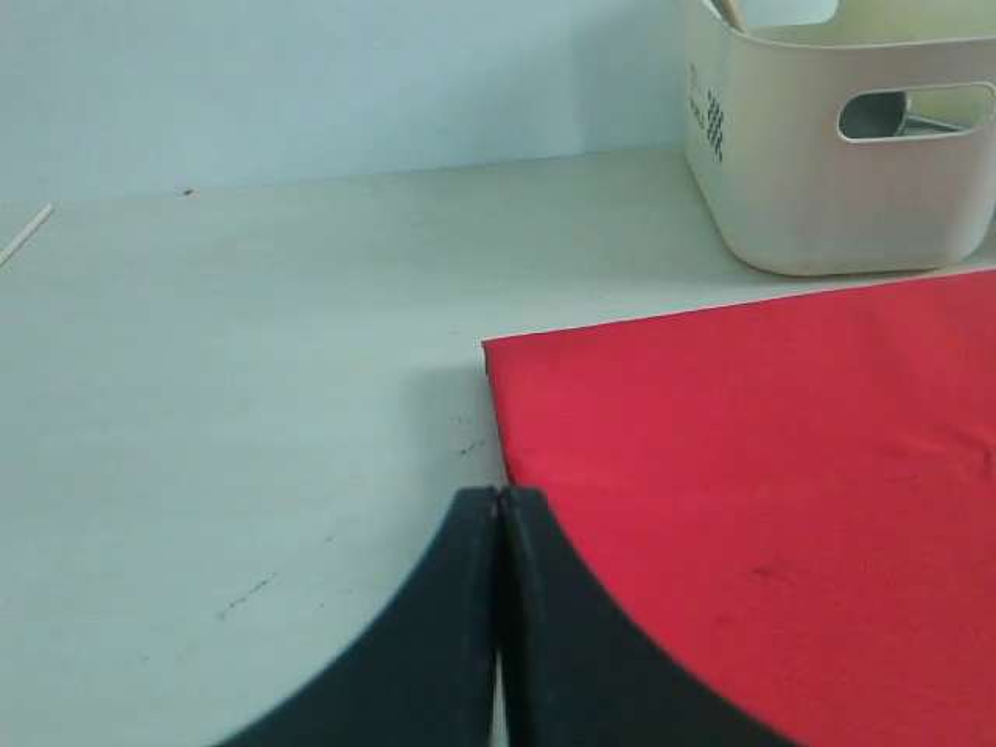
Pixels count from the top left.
**The red cloth @ x=769, y=470, left of the hand or right of it?**
right

